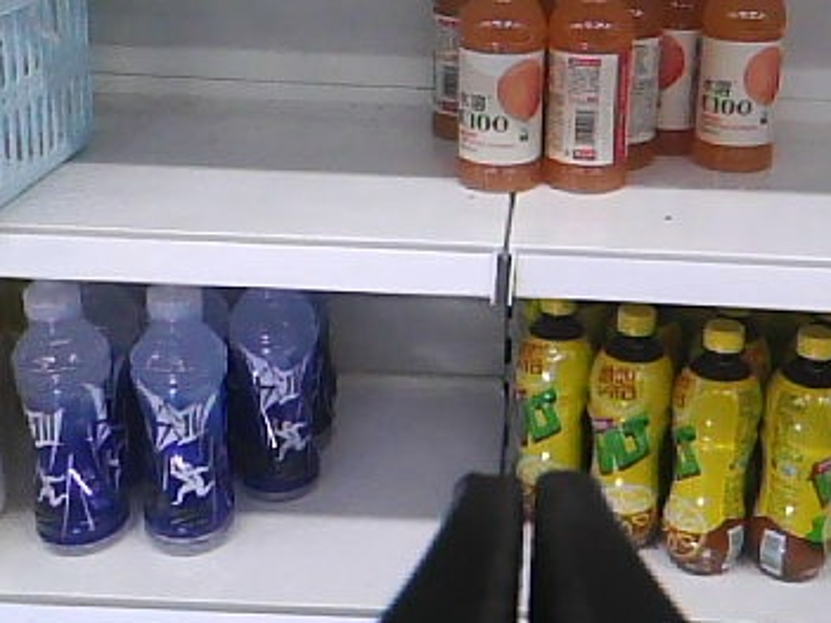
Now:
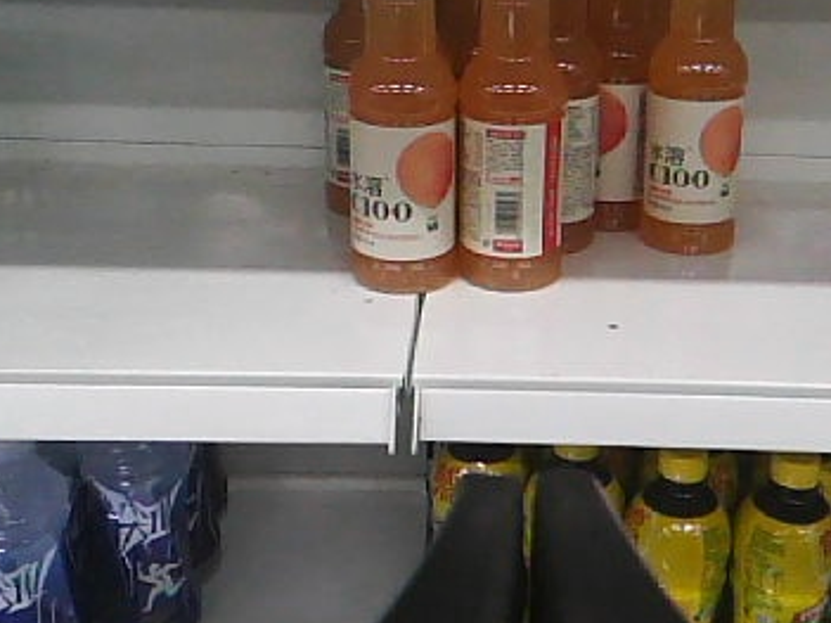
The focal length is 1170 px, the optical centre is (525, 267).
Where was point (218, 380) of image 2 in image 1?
[360, 244]
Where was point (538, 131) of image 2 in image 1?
[611, 60]
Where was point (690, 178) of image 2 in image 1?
[735, 107]
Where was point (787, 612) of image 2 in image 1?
[807, 462]
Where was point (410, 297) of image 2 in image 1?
[504, 195]
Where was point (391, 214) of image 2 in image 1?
[492, 126]
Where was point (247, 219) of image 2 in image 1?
[367, 139]
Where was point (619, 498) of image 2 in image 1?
[667, 372]
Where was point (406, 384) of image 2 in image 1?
[504, 252]
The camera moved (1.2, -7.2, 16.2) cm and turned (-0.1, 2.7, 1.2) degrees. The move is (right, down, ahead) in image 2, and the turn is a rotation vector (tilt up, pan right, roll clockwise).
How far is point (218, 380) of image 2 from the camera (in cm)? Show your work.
Match in image 1: (360, 244)
Lens distortion: small
Corrected for the turn = (360, 244) rotated by (0.1, -2.7, -1.2) degrees = (303, 246)
Shift in y = 246 - 380 = -134 px
Pixels from centre = 246 - 267 = -21 px
Depth = (focal length * move down - pixels from centre * move ahead) / shift = (1170 * (-7.2) - (-21) * 16.2) / (-134) = (-8424 - (-340.2)) / (-134) = -8083.8 / (-134) = 60.3 cm
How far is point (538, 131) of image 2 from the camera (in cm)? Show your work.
Match in image 1: (611, 60)
Lens distortion: small
Corrected for the turn = (611, 60) rotated by (0.1, -2.7, -1.2) degrees = (551, 57)
Shift in y = 57 - 131 = -74 px
Pixels from centre = 57 - 267 = -210 px
Depth = (focal length * move down - pixels from centre * move ahead) / shift = (1170 * (-7.2) - (-210) * 16.2) / (-74) = (-8424 - (-3402)) / (-74) = -5022 / (-74) = 67.9 cm
